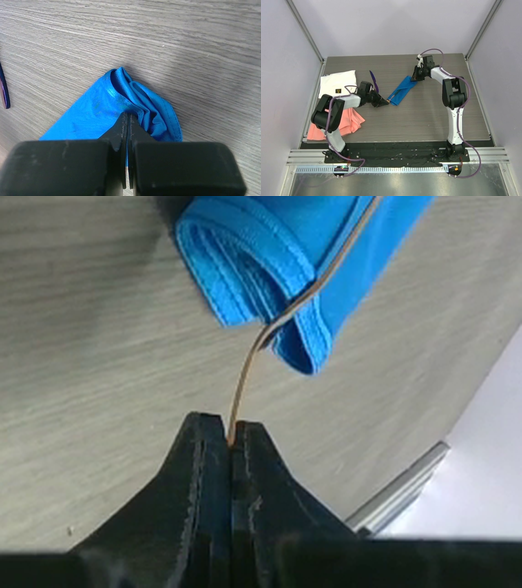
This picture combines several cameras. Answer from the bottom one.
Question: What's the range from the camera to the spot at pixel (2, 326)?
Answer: ~12.7 centimeters

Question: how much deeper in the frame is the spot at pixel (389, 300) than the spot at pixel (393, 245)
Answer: ~12.3 centimeters

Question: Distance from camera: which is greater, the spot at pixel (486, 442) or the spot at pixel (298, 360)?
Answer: the spot at pixel (486, 442)

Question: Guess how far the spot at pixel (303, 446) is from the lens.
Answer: ~33.6 centimeters

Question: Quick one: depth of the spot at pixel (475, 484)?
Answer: ~82.3 centimeters

